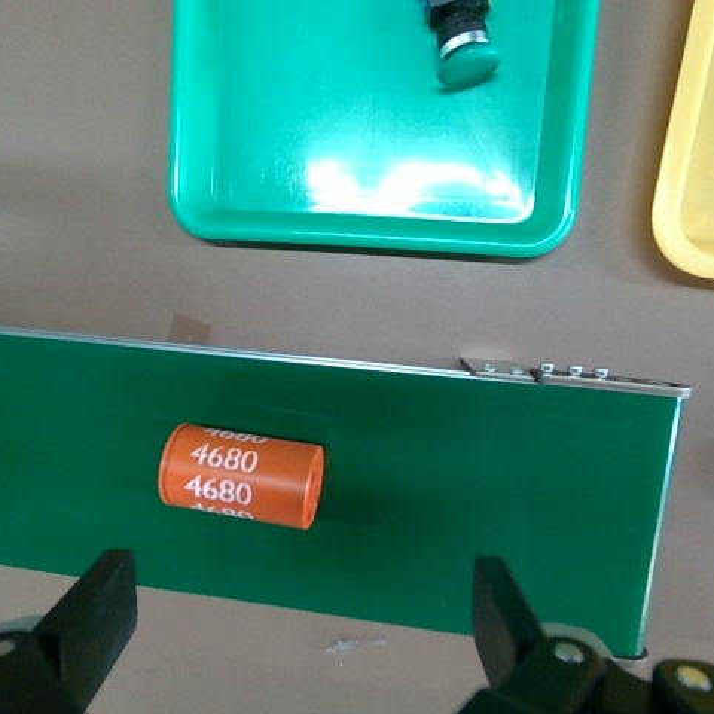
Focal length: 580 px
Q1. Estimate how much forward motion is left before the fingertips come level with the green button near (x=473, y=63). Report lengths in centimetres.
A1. 20cm.

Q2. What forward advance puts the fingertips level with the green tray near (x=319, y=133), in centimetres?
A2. 23cm.

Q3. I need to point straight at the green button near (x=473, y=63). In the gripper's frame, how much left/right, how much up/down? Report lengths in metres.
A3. 0.09m to the right, 0.21m up.

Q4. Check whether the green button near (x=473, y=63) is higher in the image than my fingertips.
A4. Yes.

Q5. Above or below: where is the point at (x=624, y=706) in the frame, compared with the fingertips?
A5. Below.

